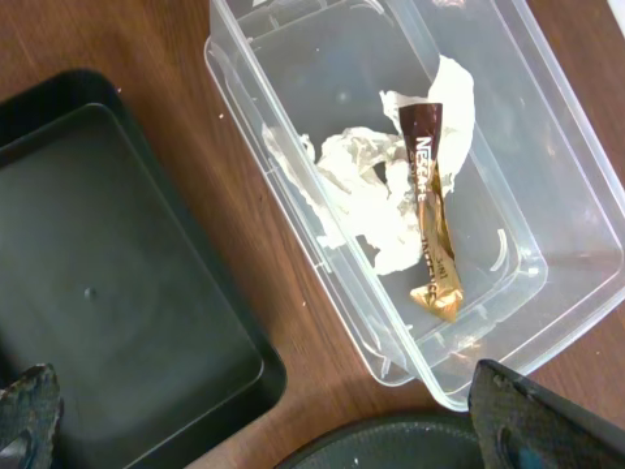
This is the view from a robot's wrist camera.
Query: In the camera view, which side of the brown wrapper, right or left, faces toward the gripper?
Result: left
Query: Where would you grab the brown wrapper, its right or left side, to pull it out toward the nearest side edge of the image?
Result: right
